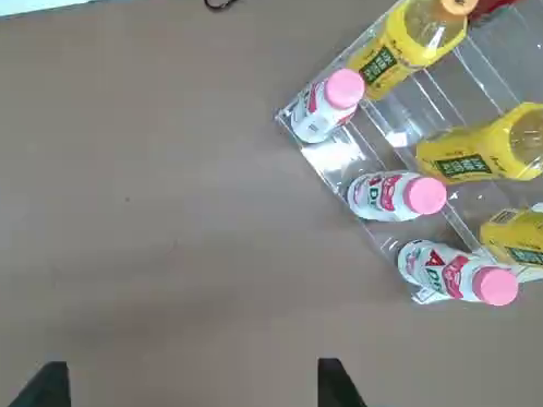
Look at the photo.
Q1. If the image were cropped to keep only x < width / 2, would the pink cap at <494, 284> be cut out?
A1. Yes

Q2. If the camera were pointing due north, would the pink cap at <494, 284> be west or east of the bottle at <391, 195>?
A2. East

